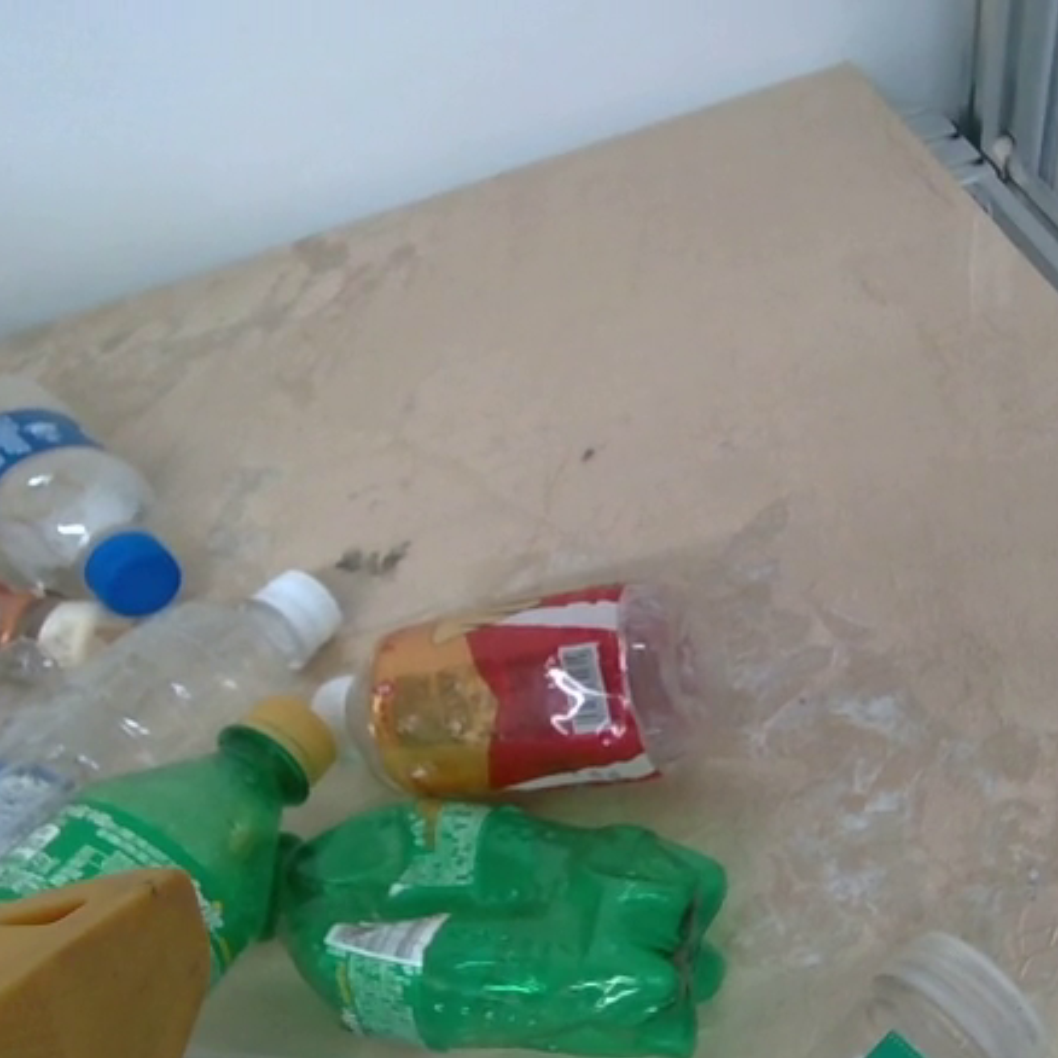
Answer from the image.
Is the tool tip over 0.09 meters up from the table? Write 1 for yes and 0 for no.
1
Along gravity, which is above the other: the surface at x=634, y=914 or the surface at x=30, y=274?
surface at x=634, y=914
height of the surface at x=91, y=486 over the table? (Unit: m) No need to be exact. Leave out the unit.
0.05
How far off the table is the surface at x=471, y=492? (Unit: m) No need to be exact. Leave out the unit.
0.00
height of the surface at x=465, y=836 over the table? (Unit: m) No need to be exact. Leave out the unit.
0.03
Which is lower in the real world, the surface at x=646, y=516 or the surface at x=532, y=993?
surface at x=646, y=516
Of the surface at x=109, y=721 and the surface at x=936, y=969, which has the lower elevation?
surface at x=936, y=969
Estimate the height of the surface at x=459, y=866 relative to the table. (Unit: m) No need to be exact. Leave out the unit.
0.03
